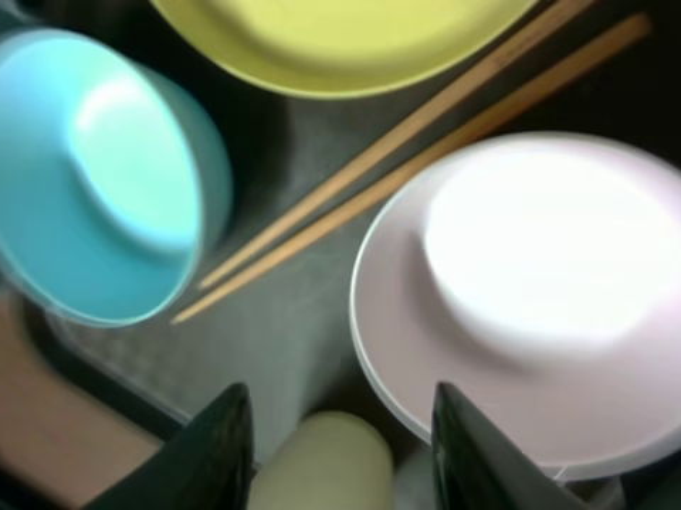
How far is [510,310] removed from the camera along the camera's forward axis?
0.199 metres

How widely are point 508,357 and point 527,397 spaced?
0.018 meters

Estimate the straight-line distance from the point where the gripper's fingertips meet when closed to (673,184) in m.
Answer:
0.124

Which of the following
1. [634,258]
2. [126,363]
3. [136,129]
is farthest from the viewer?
[126,363]

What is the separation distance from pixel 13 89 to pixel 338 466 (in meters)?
0.213

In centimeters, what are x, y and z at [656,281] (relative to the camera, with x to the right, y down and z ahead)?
(11.1, 0.9, 16.2)

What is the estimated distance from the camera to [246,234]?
224 mm

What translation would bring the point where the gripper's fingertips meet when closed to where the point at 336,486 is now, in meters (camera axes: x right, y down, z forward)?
(0.000, 0.061, 0.093)

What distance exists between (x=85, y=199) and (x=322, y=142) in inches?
5.17

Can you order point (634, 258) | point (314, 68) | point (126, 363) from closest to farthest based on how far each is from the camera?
point (634, 258) → point (314, 68) → point (126, 363)

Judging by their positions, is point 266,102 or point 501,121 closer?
point 501,121

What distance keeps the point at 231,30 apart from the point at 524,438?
204 mm

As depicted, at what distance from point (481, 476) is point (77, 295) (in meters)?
0.205

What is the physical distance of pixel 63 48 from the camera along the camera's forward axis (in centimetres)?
17.5

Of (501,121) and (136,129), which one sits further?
(136,129)

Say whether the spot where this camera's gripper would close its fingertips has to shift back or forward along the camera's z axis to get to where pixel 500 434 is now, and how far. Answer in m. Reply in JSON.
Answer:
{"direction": "back", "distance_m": 0.022}

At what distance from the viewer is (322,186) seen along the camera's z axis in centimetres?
20.5

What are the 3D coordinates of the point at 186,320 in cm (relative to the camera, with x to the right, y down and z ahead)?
(-8.4, 3.6, 25.1)

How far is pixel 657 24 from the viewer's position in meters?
0.154

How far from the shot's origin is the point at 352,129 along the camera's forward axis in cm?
19.5

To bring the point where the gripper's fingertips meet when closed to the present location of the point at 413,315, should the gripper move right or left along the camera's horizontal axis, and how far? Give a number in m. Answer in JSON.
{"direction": "right", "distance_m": 0.032}

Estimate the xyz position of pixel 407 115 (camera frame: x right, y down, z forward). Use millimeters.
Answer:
(27, -57, 187)

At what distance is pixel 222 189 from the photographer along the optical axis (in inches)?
7.70

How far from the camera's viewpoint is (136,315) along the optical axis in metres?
0.197

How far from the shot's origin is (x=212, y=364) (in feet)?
0.839

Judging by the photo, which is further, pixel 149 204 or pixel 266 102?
pixel 149 204

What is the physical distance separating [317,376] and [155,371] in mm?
102
